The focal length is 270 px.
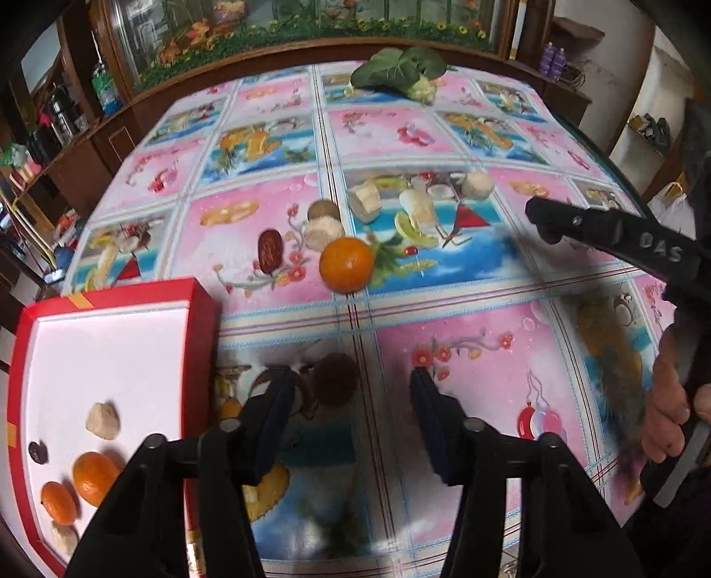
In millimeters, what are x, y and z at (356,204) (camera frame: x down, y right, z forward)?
(-66, 3, 181)

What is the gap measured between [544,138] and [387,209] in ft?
1.118

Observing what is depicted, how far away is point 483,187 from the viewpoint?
19.5cm

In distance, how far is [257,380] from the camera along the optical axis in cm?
14.2

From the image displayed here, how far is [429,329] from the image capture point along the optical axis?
0.156 meters

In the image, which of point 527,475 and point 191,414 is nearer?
point 527,475

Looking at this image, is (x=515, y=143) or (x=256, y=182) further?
(x=515, y=143)

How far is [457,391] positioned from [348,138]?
0.257m

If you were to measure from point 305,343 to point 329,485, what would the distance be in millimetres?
80

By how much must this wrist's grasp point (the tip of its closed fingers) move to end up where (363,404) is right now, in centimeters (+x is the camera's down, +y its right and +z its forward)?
(1.9, 0.6, 0.6)

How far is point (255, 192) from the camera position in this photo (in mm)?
216

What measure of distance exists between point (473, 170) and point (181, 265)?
27.7cm

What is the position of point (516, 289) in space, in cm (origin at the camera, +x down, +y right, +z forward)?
(-0.8, 11.5, 16.8)

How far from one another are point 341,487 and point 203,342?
104 mm

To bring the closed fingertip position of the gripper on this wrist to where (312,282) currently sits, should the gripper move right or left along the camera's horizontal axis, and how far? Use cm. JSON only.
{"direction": "left", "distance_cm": 2.6}

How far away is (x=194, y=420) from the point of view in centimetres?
10.5

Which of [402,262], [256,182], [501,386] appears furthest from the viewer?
[256,182]

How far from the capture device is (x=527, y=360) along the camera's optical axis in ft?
0.473

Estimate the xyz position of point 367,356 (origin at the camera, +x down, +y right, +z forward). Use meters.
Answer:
(0.031, 0.008, 0.149)

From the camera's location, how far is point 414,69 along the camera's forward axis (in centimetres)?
27.4

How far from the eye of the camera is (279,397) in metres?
0.095

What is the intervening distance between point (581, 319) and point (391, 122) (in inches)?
11.28

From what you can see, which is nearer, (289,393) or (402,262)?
(289,393)

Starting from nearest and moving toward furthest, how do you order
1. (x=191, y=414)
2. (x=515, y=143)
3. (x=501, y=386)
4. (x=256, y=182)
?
(x=191, y=414), (x=501, y=386), (x=256, y=182), (x=515, y=143)

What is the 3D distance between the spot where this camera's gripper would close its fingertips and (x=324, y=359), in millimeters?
15

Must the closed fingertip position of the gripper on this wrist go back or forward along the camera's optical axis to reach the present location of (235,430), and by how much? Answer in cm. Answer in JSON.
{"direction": "back", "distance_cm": 5.8}

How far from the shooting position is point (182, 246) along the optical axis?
19.0 centimetres
